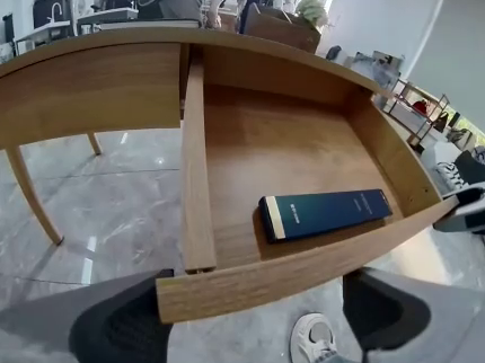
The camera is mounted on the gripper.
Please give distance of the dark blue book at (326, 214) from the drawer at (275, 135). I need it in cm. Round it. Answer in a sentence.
The distance from the dark blue book at (326, 214) to the drawer at (275, 135) is 13 cm.

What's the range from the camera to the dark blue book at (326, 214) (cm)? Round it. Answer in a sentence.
The camera sees the dark blue book at (326, 214) at a depth of 16 cm.

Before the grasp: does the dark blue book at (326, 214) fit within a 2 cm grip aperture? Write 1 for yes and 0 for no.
0

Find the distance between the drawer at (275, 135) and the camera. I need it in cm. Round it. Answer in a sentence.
The drawer at (275, 135) sits 23 cm from the camera.

